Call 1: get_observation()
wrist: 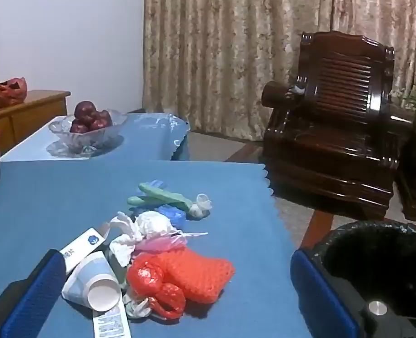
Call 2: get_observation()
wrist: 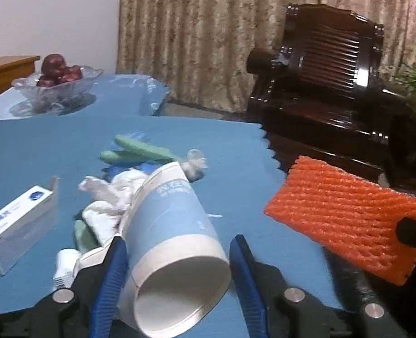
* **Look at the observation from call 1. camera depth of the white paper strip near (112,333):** 28.9 cm
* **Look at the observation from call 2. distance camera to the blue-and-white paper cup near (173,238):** 10.8 cm
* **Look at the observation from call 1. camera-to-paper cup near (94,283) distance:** 30.4 cm
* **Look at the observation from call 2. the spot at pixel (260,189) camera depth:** 43.4 cm
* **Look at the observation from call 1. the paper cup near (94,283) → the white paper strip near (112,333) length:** 7.0 cm
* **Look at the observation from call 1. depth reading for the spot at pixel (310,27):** 180.1 cm
